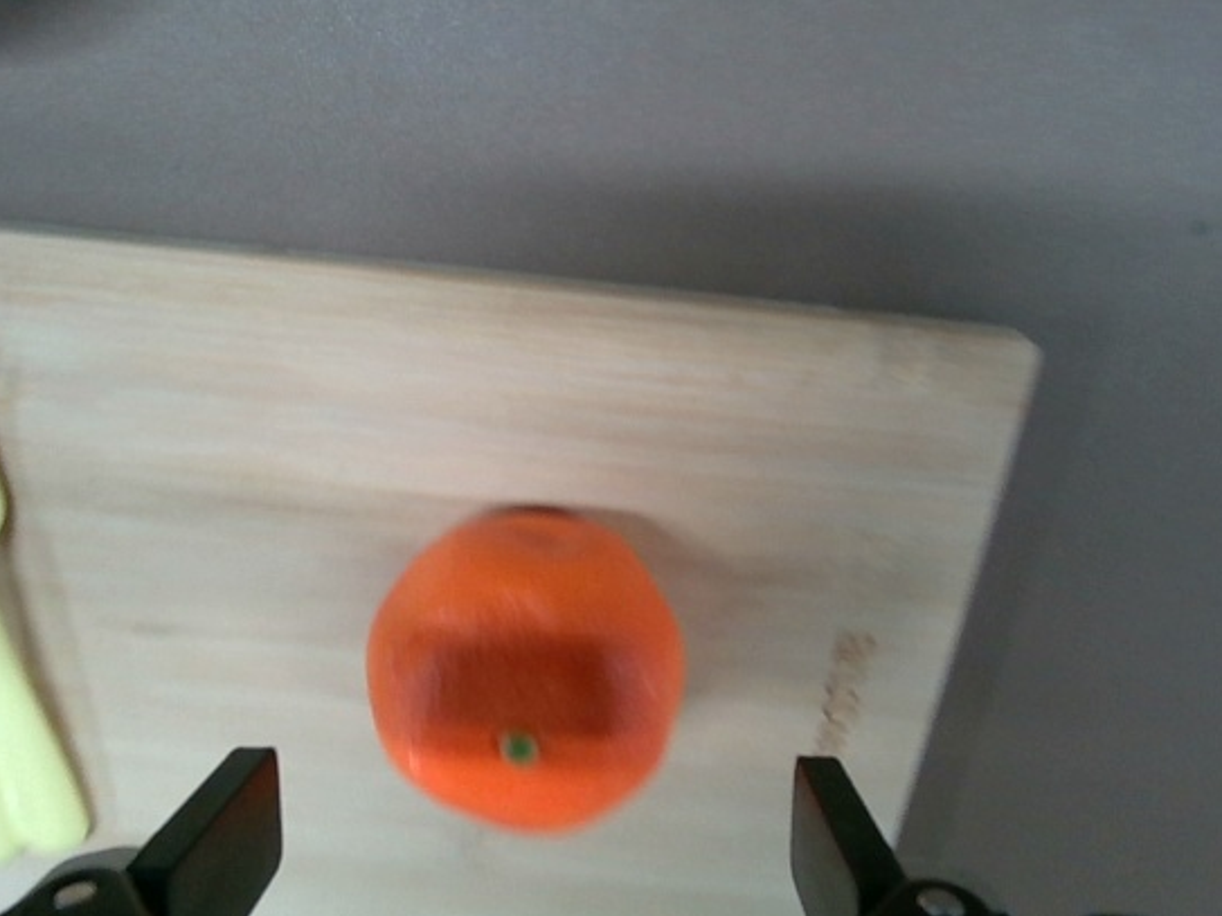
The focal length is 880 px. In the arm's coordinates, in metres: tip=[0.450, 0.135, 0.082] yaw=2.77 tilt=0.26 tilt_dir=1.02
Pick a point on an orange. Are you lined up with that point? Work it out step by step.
Orange: at (527, 656)
Where the gripper would land: (549, 722)
Error right in the picture: about -0.005 m
Error up in the picture: about 0.014 m
Picture right, in the arm's axes = (cos(yaw), sin(yaw)) = (cos(2.77), sin(2.77)) = (-0.932, 0.363)
Picture up, in the arm's axes = (-sin(yaw), cos(yaw)) = (-0.363, -0.932)
Move = error right * picture right + error up * picture up = -0.005 * (-0.932, 0.363) + 0.014 * (-0.363, -0.932) = (0.000, -0.015) m
Goal = tip + move = (0.450, 0.135) + (0.000, -0.015) = (0.450, 0.120) m
Distance to move = sqrt(0.000^2 + (-0.015)^2) = 0.015 m
Lined up (within 0.02 m)? 0.015 < 0.02, so yes
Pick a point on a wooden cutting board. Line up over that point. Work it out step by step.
Wooden cutting board: at (232, 435)
Where the gripper would land: (549, 722)
Error right in the picture: about -0.085 m
Error up in the picture: about 0.048 m
Picture right, in the arm's axes = (cos(yaw), sin(yaw)) = (cos(2.77), sin(2.77)) = (-0.932, 0.363)
Picture up, in the arm's axes = (-sin(yaw), cos(yaw)) = (-0.363, -0.932)
Move = error right * picture right + error up * picture up = -0.085 * (-0.932, 0.363) + 0.048 * (-0.363, -0.932) = (0.062, -0.076) m
Goal = tip + move = (0.450, 0.135) + (0.062, -0.076) = (0.512, 0.059) m
Distance to move = sqrt(0.062^2 + (-0.076)^2) = 0.098 m
Lined up to begin with (within 0.02 m)? 0.098 >= 0.02, so no
